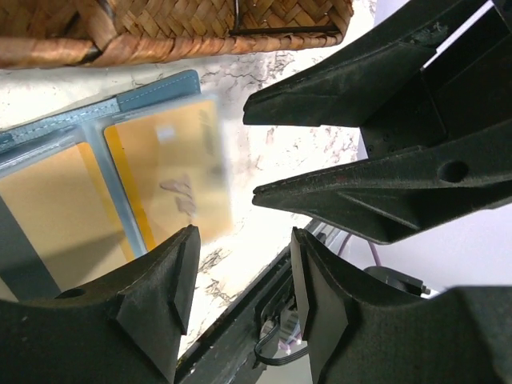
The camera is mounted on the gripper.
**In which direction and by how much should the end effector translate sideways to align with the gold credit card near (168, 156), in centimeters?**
4.5 cm to the left

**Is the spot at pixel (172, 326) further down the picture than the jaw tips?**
yes

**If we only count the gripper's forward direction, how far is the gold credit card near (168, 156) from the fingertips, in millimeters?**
51 mm

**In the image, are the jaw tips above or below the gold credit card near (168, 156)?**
below

